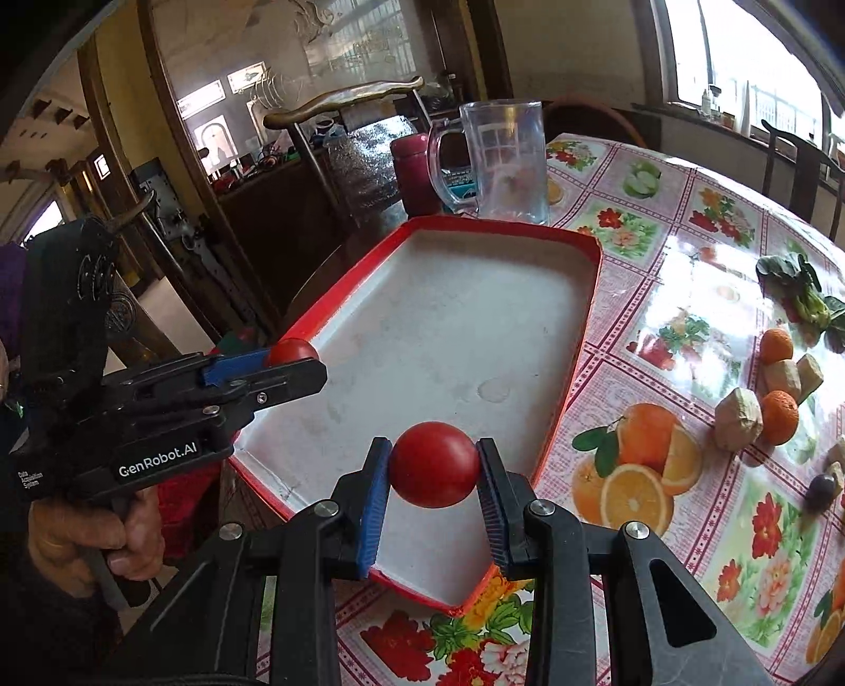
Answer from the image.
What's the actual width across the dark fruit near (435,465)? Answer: About 3.0 cm, judging by the image.
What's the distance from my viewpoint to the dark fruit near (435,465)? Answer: Roughly 9.9 cm from the viewpoint.
